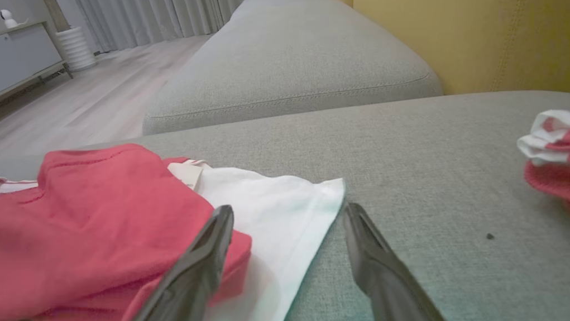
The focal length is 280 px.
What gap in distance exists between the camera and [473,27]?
440 millimetres

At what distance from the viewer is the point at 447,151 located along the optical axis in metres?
0.207

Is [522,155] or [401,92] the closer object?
[522,155]

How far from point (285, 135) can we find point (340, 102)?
22.5cm

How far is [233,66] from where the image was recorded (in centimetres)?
56.1

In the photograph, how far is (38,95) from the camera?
7.406 ft

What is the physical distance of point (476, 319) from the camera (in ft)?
0.347

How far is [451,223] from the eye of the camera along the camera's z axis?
0.487 feet

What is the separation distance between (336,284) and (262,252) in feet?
0.142

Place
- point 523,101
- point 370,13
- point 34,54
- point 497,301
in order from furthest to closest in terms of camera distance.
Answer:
1. point 34,54
2. point 370,13
3. point 523,101
4. point 497,301

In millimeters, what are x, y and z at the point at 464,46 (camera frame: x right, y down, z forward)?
(293, -185, 463)

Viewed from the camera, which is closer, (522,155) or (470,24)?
(522,155)

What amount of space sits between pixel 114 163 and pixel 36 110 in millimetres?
2379

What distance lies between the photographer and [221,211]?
101 millimetres

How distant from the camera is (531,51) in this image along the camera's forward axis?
1.251 ft

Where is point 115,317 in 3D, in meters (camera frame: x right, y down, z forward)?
(-0.073, 0.068, 0.110)

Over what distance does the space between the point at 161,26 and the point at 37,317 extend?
3.839 m

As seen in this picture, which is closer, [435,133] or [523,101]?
[435,133]

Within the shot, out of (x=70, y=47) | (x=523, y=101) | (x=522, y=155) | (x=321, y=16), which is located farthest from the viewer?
(x=70, y=47)

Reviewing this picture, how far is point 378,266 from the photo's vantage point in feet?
0.243

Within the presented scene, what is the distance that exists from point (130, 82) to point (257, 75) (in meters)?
1.921

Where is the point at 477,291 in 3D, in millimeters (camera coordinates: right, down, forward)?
(86, 58, 116)

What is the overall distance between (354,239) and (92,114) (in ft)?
6.326
